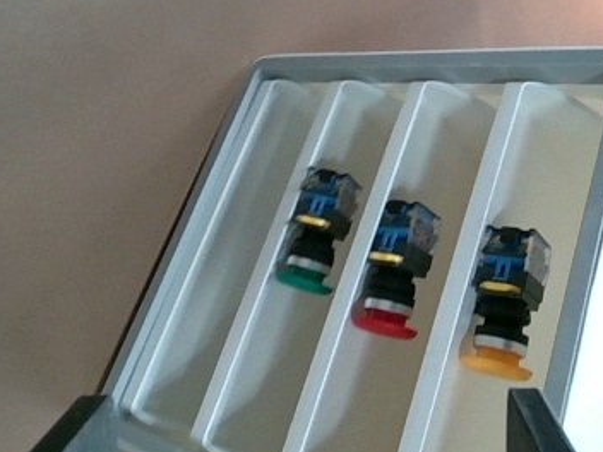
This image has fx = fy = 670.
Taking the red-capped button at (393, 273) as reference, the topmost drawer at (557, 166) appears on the right side in the photo.
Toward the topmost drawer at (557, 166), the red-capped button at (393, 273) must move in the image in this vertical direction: up.
